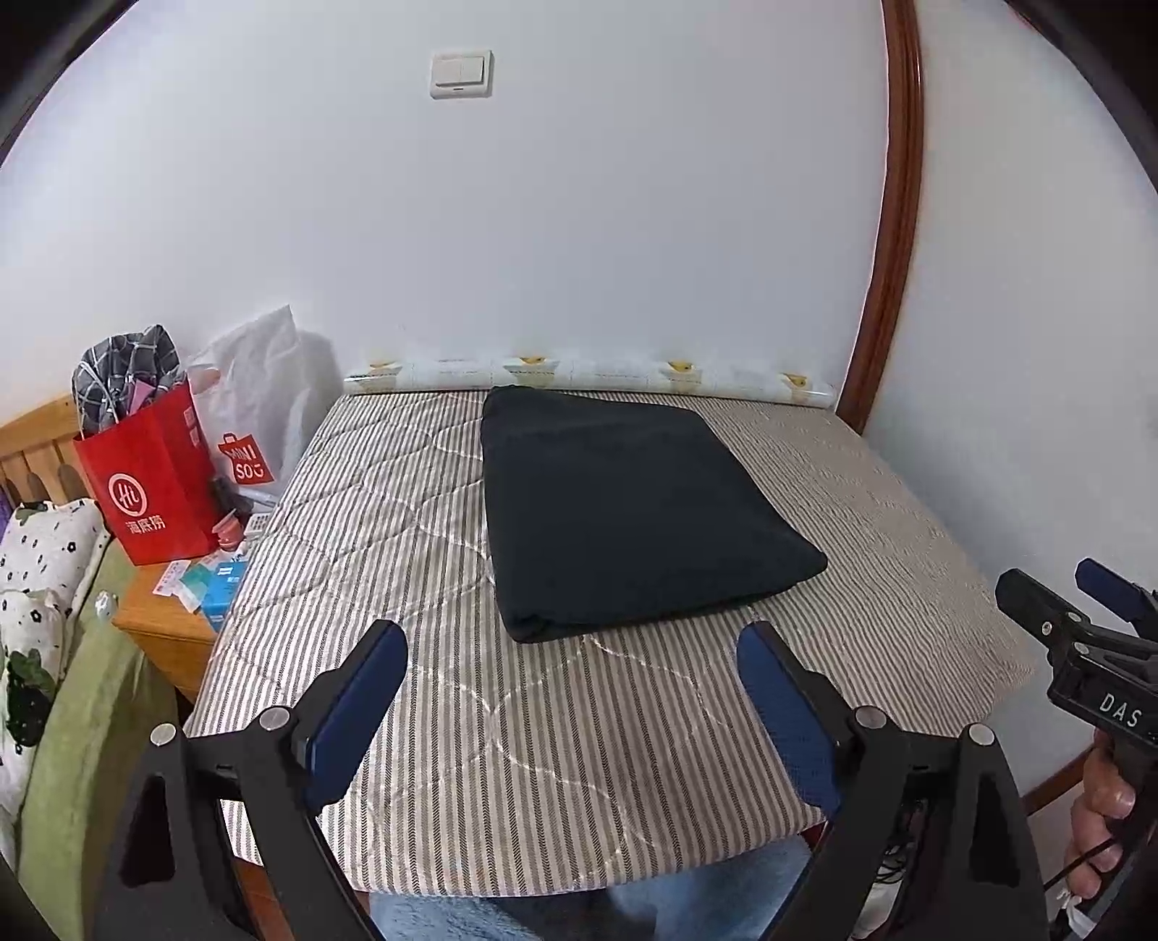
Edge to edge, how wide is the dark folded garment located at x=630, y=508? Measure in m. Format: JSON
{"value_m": 0.250}

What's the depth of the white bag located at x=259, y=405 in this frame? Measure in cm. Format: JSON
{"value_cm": 52.6}

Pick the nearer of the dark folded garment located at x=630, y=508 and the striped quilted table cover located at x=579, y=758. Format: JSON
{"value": "striped quilted table cover"}

